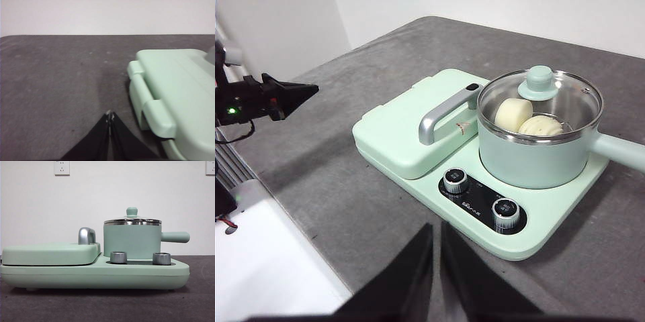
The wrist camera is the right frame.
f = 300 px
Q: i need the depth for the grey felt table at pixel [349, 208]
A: 50.1cm
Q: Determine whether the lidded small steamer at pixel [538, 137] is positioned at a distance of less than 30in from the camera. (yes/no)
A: yes
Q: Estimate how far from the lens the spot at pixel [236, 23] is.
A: 129.2cm
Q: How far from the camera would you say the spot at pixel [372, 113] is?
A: 53.9cm
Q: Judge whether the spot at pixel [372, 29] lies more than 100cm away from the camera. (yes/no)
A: yes
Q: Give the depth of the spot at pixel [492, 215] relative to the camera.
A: 38.2cm
